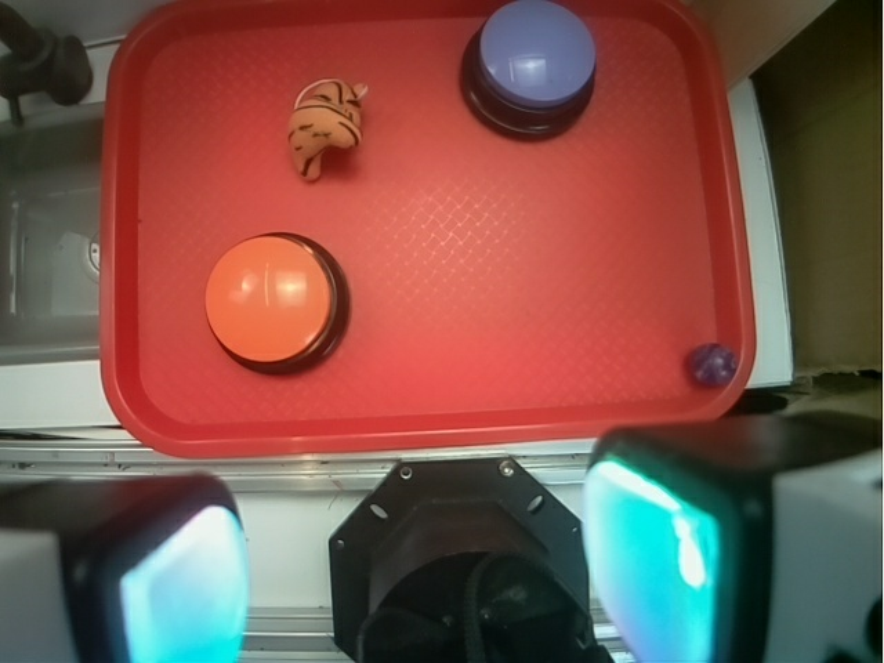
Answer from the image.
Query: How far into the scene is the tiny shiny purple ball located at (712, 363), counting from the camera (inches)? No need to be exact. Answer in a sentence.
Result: The estimated depth of the tiny shiny purple ball located at (712, 363) from the camera is 11 inches.
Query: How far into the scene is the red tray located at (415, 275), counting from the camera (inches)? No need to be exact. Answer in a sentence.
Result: The estimated depth of the red tray located at (415, 275) from the camera is 12 inches.
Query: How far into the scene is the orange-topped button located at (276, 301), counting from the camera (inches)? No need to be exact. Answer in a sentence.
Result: The estimated depth of the orange-topped button located at (276, 301) from the camera is 10 inches.
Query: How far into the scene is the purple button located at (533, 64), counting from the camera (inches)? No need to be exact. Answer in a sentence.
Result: The estimated depth of the purple button located at (533, 64) from the camera is 11 inches.
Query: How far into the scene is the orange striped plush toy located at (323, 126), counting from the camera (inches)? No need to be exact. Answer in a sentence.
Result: The estimated depth of the orange striped plush toy located at (323, 126) from the camera is 11 inches.
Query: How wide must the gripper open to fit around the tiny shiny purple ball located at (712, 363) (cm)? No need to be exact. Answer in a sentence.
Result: The true width of the tiny shiny purple ball located at (712, 363) is 3 centimetres.
